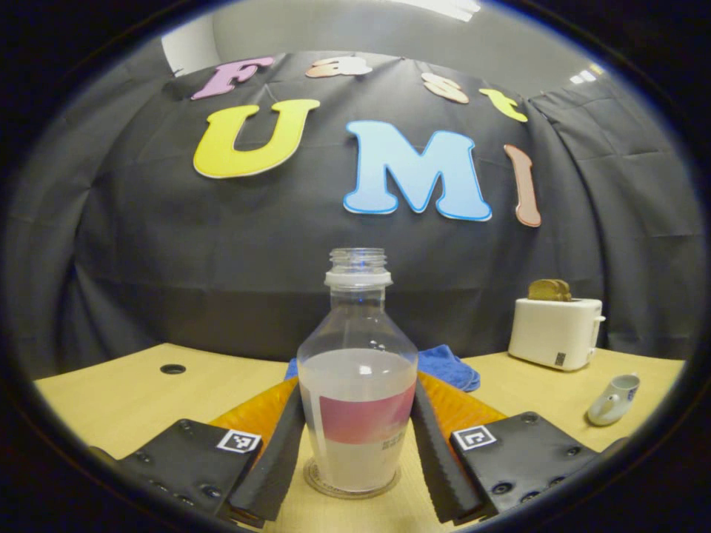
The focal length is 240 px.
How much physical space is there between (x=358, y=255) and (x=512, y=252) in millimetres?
661

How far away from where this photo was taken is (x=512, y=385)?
34.3 cm

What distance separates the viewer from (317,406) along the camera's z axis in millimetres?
96

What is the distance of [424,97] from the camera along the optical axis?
619mm

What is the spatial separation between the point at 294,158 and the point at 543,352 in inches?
32.57

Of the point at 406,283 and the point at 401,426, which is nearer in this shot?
the point at 401,426

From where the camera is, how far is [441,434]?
0.069 metres

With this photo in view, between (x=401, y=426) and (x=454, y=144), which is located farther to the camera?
(x=454, y=144)

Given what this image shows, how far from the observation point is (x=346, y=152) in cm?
55.6

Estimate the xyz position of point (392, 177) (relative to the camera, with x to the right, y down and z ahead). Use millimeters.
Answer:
(95, -255, 553)

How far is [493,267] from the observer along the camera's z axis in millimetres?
571

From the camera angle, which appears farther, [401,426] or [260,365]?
[260,365]

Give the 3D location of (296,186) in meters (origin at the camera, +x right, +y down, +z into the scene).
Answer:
(-0.141, -0.221, 0.530)

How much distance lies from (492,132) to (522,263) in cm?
55.8

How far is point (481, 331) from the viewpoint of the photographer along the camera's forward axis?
0.554m

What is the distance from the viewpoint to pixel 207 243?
492 millimetres

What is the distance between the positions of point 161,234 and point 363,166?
0.579 metres
